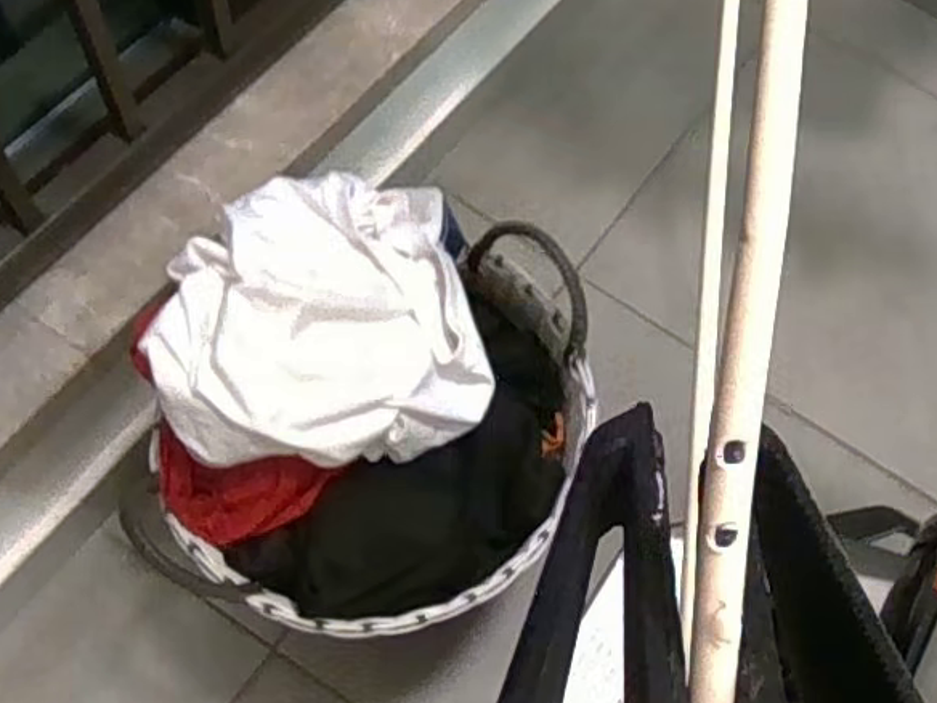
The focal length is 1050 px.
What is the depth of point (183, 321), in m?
0.773
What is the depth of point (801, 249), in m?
1.415
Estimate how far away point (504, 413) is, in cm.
92.4
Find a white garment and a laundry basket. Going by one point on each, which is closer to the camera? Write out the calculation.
White garment: at (310, 344), depth ≈ 78.2 cm
Laundry basket: at (546, 328), depth ≈ 94.1 cm
Depths: 78.2 < 94.1
Closer to the camera: white garment
